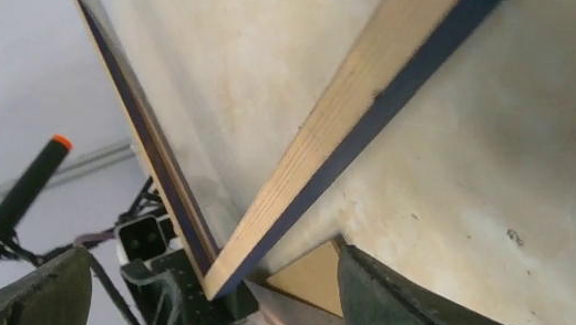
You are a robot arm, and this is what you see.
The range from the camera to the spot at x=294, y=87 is 24.0 cm.
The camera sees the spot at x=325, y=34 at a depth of 20.2 cm.
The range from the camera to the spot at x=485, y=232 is 16.1 cm.
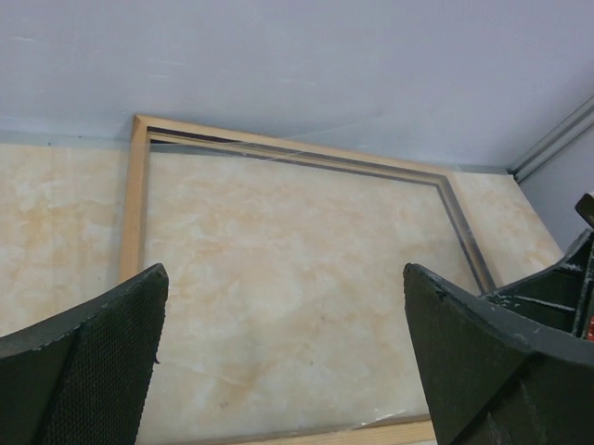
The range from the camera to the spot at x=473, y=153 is 66.9 cm.
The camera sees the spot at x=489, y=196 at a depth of 63.1 cm.
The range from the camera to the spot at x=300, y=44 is 40.5 cm.
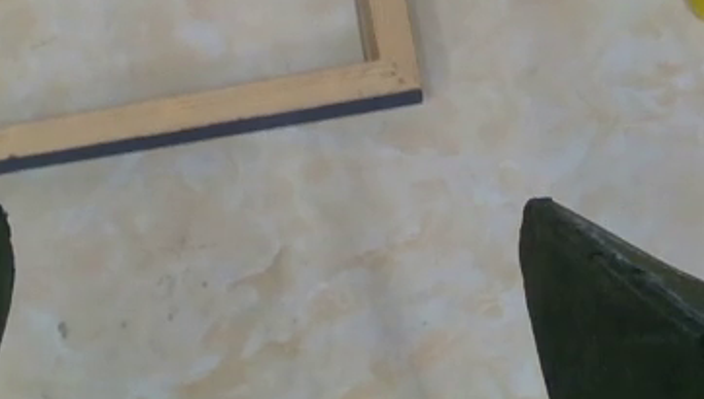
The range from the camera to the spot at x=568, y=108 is 33.7 cm.
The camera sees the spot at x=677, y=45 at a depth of 33.9 cm.
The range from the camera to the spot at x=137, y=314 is 33.5 cm.
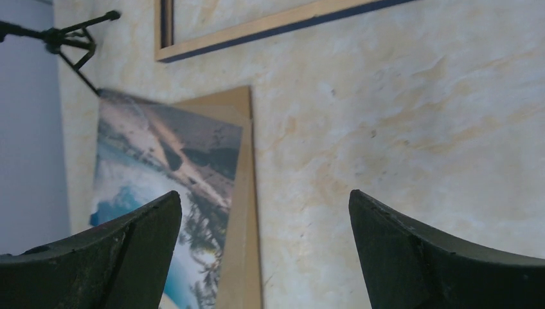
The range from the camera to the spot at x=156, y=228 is 11.2 cm.
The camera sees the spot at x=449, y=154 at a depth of 21.8 cm.
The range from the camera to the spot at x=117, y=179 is 52.6 cm.
